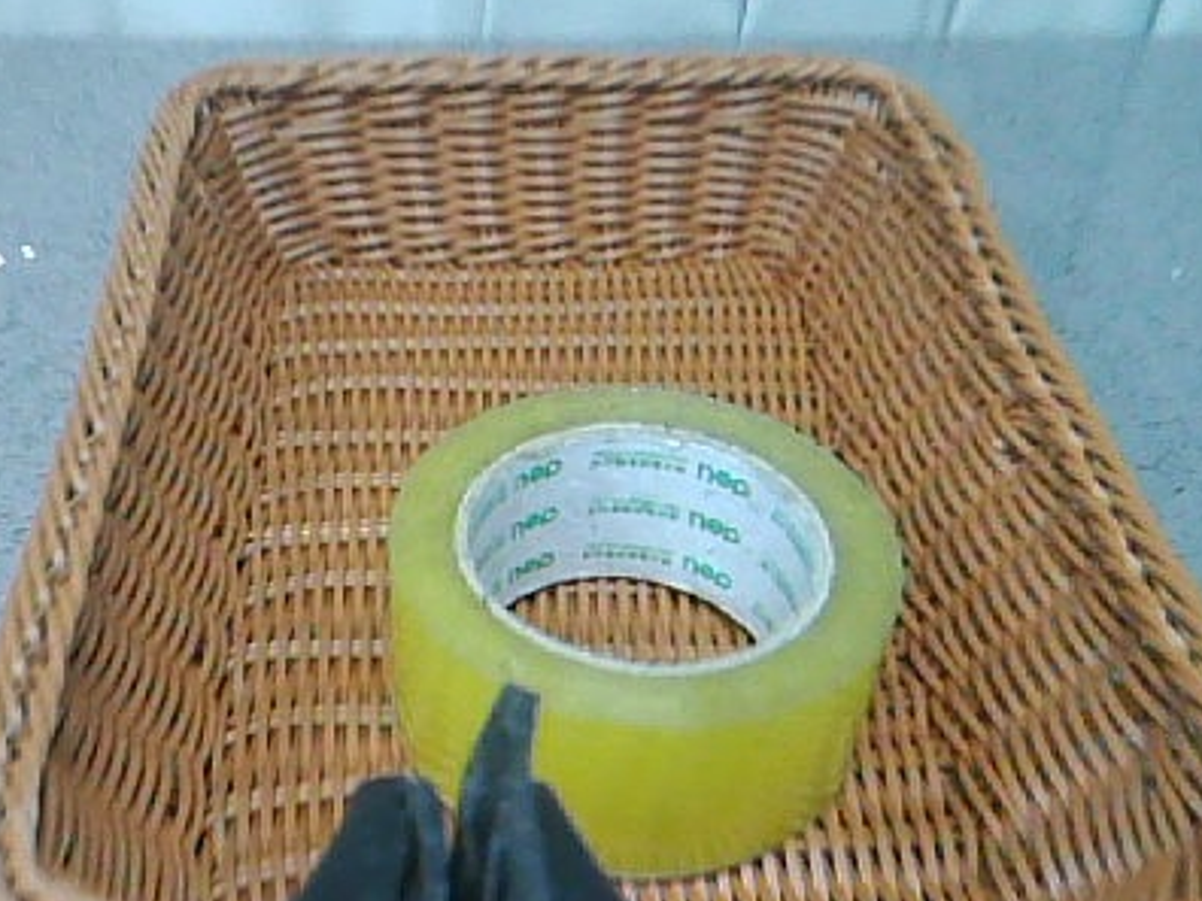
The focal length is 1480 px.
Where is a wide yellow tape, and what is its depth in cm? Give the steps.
Location: (693, 766)
Opposite edges: (388, 551), (870, 700)
Size in pixels = √((870 − 388)² + (700 − 551)²) = 505 px
True size ≈ 10.2 cm
Depth = focal length × true size / size in pixels = 1480 × 10.2 / 505 = 29.9 cm
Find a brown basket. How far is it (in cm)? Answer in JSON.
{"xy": [377, 250], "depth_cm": 49.7}
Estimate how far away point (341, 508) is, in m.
0.407
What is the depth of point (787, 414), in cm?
43.8
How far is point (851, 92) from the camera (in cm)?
47.4
